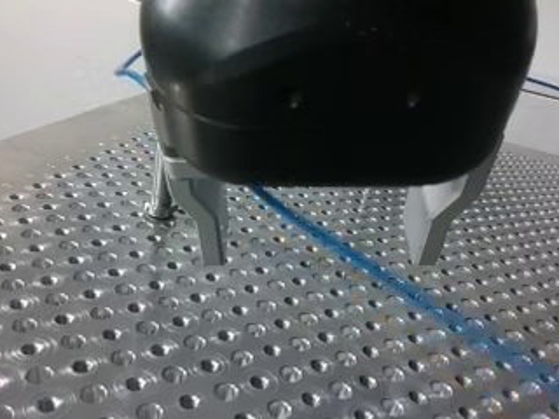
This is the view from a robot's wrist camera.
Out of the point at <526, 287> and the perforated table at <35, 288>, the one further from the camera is the point at <526, 287>.
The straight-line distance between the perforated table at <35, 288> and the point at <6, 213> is 7.1 cm.
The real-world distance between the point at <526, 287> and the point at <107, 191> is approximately 26.0 cm.
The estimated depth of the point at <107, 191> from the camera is 32.1 cm.
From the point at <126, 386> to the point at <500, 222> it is 32.8 cm.
